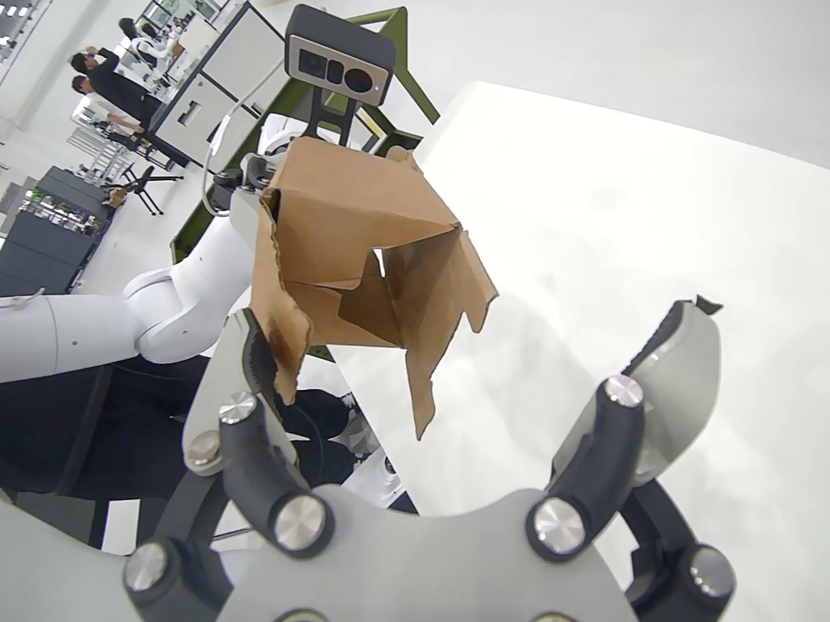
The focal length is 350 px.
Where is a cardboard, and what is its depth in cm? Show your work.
Position in the image: (332, 205)
Edge pixels: (255, 252), (485, 313)
Size in pixels = √((485 − 255)² + (313 − 252)²) = 238 px
Physical size ≈ 9.2 cm
Depth = focal length × physical size / size in pixels = 350 × 9.2 / 238 = 13.5 cm
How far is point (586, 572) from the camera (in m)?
0.052
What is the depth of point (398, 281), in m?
0.208
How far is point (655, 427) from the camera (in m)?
0.078
